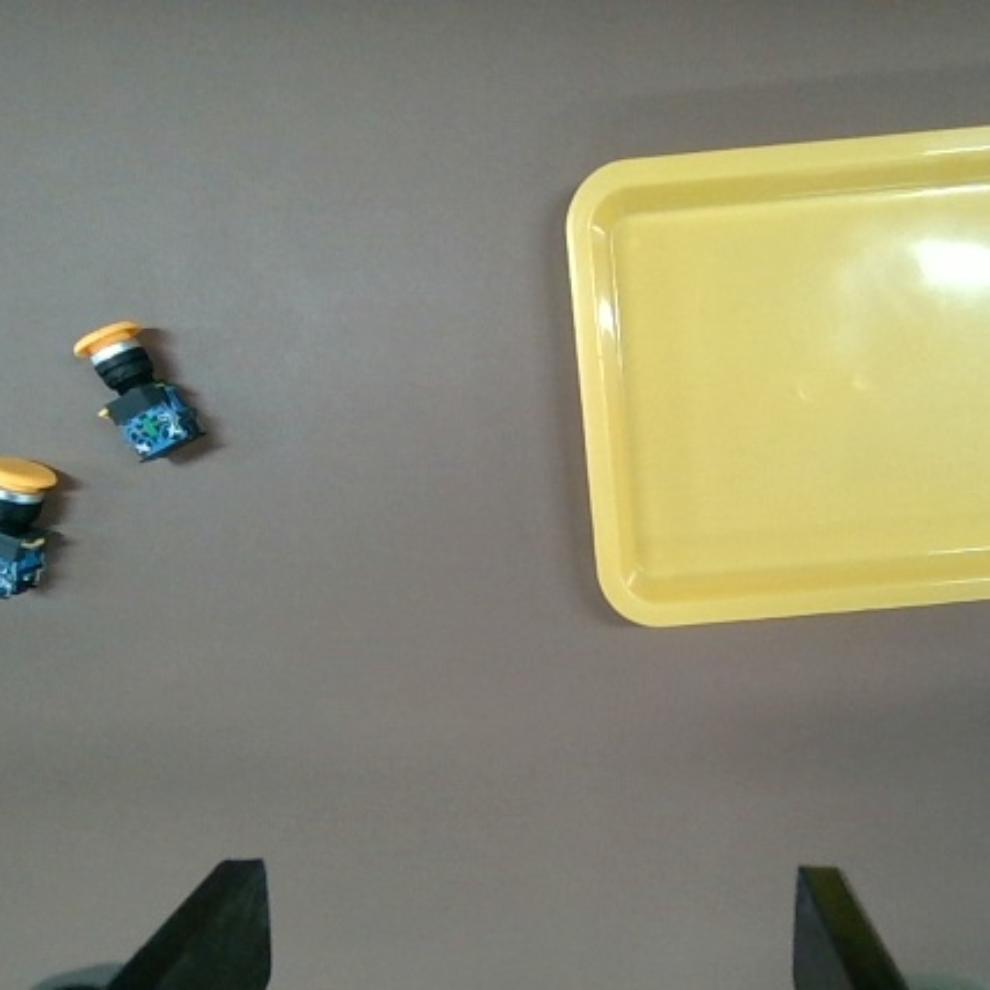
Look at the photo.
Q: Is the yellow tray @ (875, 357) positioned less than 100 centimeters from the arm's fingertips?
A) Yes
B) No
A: A)
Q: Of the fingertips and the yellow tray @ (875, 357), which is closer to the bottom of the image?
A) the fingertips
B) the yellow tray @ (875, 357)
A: A)
